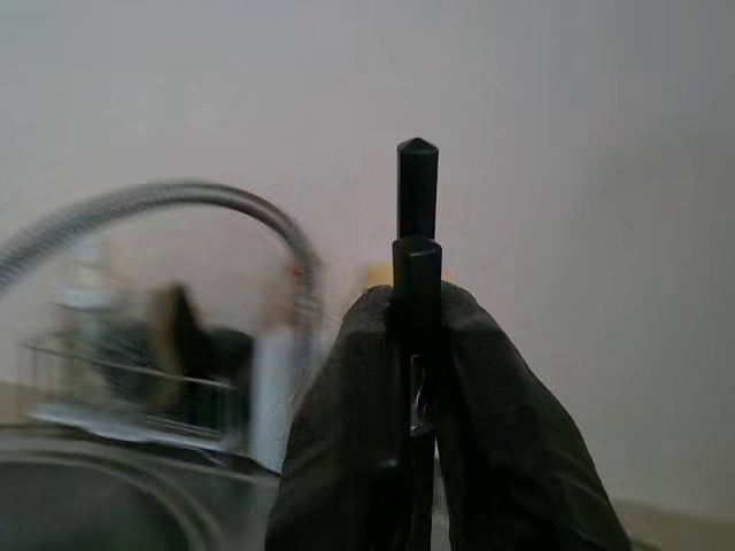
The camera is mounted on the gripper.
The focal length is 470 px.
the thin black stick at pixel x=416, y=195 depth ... 9 centimetres
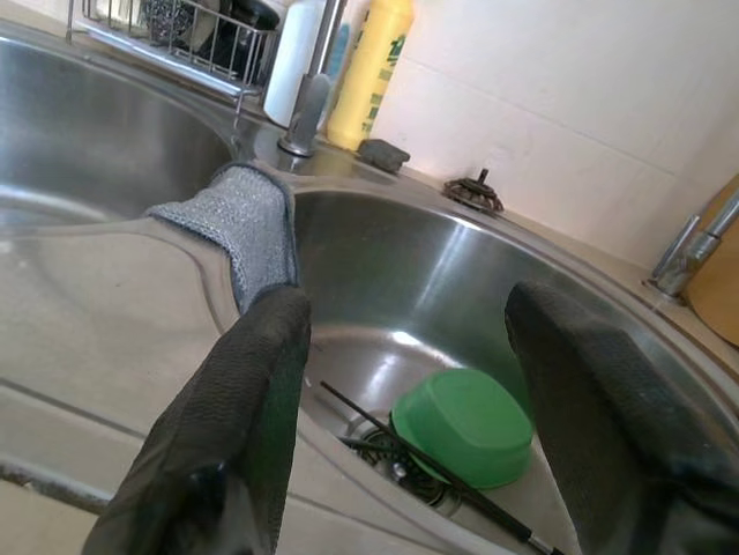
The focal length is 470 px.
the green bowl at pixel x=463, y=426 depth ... 43 centimetres
